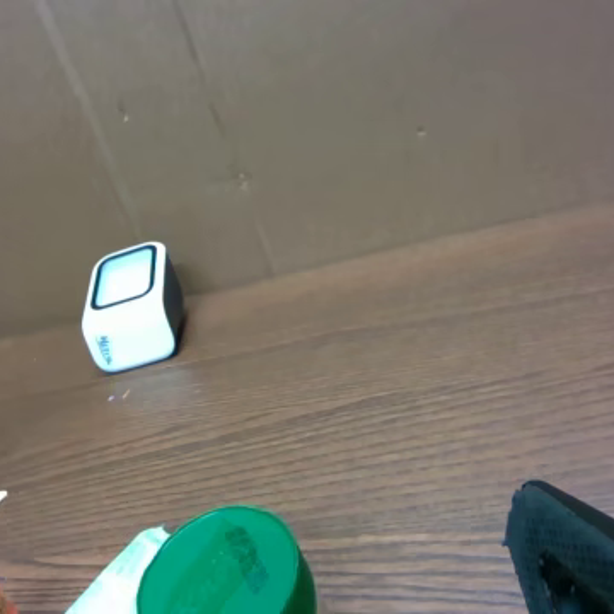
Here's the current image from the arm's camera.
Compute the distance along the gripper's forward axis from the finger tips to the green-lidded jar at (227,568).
Roughly 0.076 m
